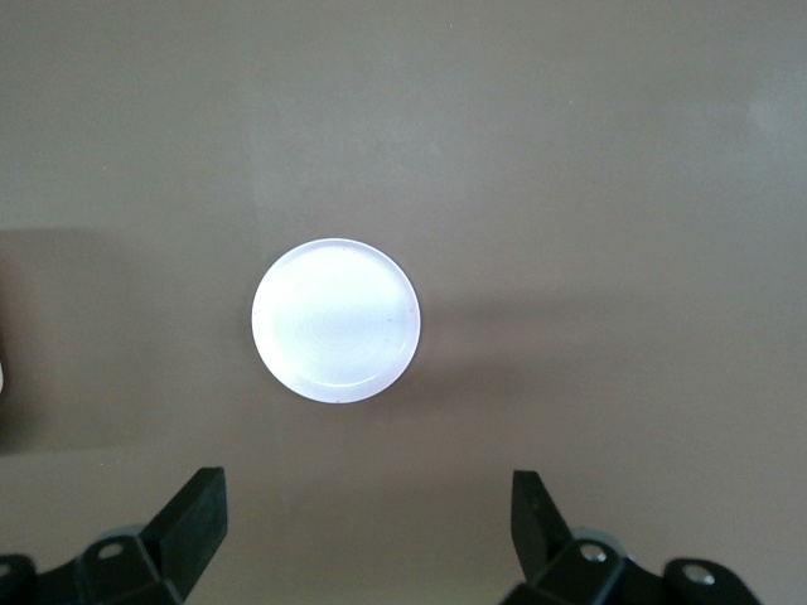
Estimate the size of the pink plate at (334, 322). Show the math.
Physical span ~ 18.7 cm
Edge pixels: (251, 320), (421, 320)
Apparent span = 421 - 251 = 170 px
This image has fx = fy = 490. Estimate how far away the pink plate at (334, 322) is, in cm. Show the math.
Distance from the camera = focal length * physical span / apparent span = 490 * 18.7 / 170 = 53.9 cm
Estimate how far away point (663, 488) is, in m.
0.59
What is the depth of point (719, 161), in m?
0.53
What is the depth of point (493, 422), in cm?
57.4
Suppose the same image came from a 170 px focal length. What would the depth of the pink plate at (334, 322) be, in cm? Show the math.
Distance from the camera = focal length * physical span / apparent span = 170 * 18.7 / 170 = 18.7 cm
